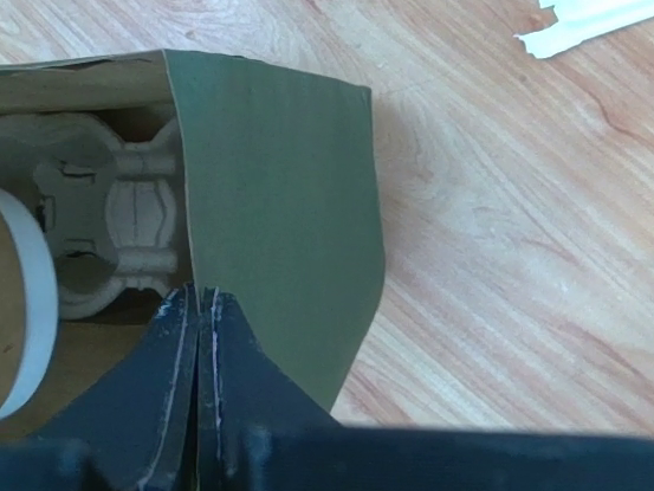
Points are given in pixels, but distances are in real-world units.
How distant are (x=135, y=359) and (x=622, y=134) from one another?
13.49 inches

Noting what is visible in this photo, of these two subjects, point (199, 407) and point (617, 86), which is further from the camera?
point (617, 86)

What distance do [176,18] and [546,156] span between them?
0.671 feet

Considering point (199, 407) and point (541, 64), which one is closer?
point (199, 407)

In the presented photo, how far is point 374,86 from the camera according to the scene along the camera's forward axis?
15.76 inches

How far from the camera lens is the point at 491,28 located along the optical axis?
1.288 ft

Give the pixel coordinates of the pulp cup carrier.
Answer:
(101, 218)

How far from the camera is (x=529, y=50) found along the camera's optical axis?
0.388 m

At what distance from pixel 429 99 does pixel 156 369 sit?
32.2 centimetres

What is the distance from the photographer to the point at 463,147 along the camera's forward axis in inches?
15.75

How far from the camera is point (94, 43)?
0.410 m

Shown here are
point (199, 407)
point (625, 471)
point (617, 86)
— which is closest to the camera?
point (625, 471)

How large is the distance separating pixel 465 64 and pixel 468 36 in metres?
0.014

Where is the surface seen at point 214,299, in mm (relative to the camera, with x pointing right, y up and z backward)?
(-20, -9, -133)

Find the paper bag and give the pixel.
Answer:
(277, 200)

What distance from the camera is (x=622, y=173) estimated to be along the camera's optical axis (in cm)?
39.5

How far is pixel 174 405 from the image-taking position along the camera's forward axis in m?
0.087

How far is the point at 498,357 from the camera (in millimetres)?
410

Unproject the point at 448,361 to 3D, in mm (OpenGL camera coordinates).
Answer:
(60, -59, -412)
